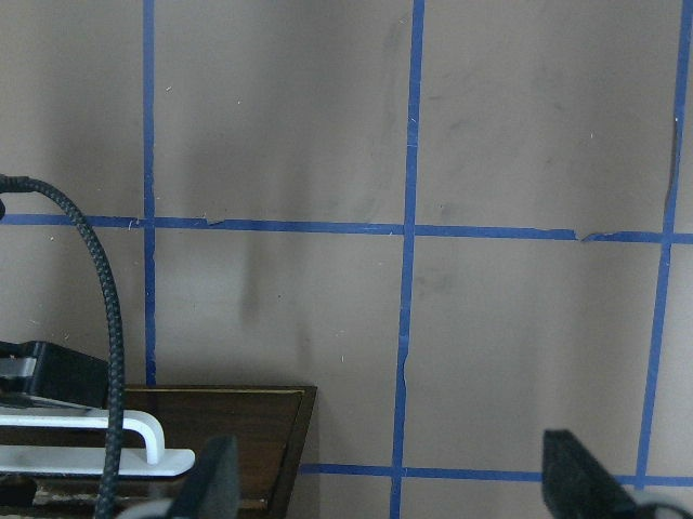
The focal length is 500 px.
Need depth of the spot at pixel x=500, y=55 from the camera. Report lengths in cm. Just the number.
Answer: 45.2
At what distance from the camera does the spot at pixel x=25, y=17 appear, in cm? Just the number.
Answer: 45.8
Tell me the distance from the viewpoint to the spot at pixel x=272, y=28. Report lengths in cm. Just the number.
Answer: 45.5
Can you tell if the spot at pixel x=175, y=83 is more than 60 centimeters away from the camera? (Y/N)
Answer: N.
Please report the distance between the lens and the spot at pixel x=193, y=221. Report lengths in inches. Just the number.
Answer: 18.8
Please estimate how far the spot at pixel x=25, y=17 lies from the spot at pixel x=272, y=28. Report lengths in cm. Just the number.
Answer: 22.8
